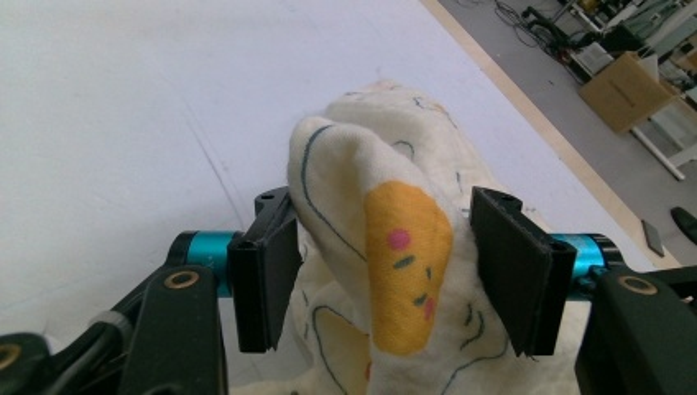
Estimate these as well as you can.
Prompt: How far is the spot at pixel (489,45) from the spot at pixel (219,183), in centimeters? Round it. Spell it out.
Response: two hundred fifty centimetres

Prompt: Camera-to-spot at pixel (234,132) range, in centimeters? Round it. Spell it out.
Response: nineteen centimetres

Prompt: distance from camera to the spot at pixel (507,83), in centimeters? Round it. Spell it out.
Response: forty-four centimetres

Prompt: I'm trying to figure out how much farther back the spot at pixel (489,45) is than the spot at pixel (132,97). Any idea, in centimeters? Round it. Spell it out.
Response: two hundred nine centimetres

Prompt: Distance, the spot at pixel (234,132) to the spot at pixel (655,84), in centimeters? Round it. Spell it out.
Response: two hundred ninety-seven centimetres

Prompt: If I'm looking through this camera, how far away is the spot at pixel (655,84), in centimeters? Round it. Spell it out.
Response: two hundred twenty-six centimetres

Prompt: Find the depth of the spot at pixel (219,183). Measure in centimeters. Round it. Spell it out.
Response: seventeen centimetres

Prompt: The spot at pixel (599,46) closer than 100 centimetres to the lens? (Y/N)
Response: N

